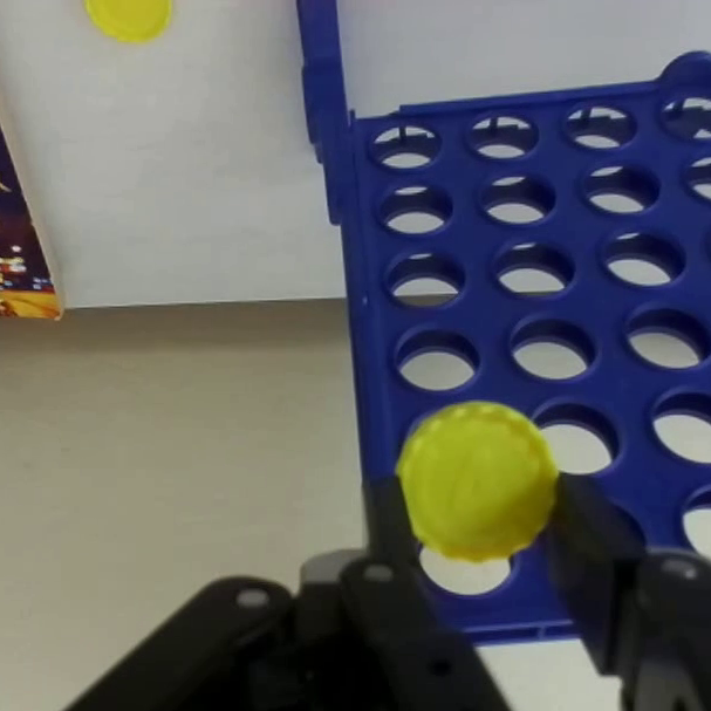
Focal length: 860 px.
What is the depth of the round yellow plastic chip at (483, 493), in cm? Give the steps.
True size ≈ 3.2 cm
Edge pixels: (458, 405), (502, 558)
Size in pixels = √((502 - 458)² + (558 - 405)²) = 159 px
Distance = focal length · true size / size in pixels = 860 · 3.2 / 159 = 17.3 cm
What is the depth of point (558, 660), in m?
0.430
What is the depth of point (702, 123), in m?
0.311
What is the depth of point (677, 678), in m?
0.101
